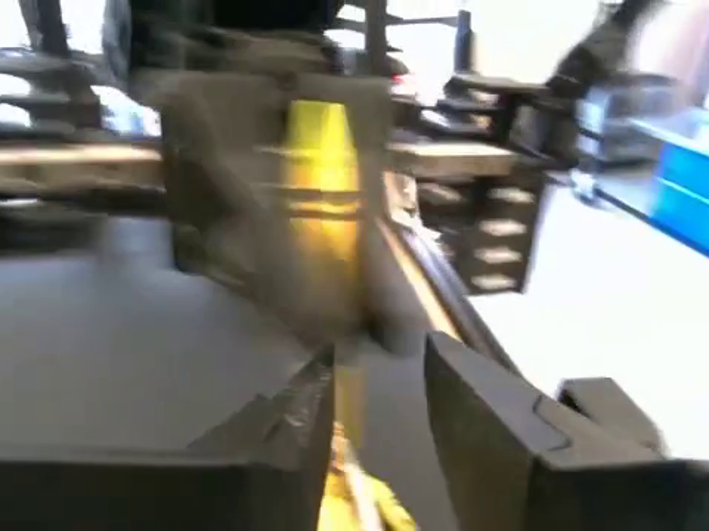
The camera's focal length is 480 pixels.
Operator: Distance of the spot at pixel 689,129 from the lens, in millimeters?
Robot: 2335 millimeters
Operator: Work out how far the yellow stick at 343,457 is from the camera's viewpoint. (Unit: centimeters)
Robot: 25.1 centimeters
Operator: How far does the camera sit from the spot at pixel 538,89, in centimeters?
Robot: 61.0 centimeters
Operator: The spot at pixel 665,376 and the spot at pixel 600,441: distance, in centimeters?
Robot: 166.9 centimeters
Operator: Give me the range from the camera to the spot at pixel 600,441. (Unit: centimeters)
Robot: 6.1 centimeters
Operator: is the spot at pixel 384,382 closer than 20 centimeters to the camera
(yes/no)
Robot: No
